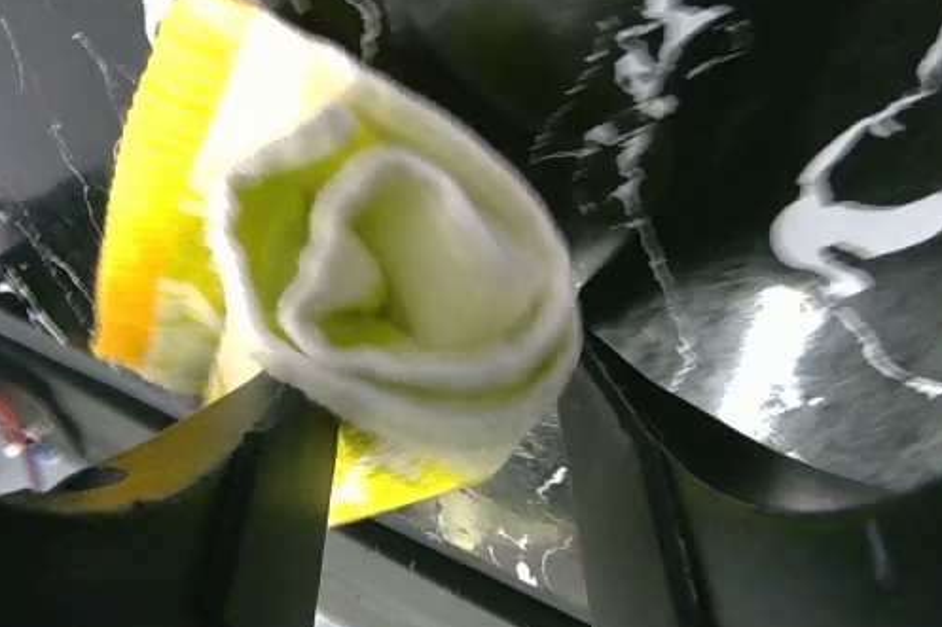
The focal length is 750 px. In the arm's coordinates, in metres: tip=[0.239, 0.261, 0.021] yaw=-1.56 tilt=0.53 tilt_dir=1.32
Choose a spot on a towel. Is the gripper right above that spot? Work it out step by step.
Towel: pixel (313, 230)
Spot straight below the gripper: (449, 335)
Error right in the picture ~ -0.015 m
Error up in the picture ~ 0.035 m
Picture right, in the arm's axes = (cos(yaw), sin(yaw)) = (cos(-1.56), sin(-1.56)) = (0.011, -1.000)
Picture up, in the arm's axes = (-sin(yaw), cos(yaw)) = (1.000, 0.011)
Move = error right * picture right + error up * picture up = -0.015 * (0.011, -1.000) + 0.035 * (1.000, 0.011) = (0.035, 0.015) m
New position = tip + move = (0.239, 0.261) + (0.035, 0.015) = (0.274, 0.276) m
Distance to move = sqrt(0.035**2 + 0.015**2) = 0.038 m
Lined up (within 0.02 m)? 0.038 >= 0.02, so no
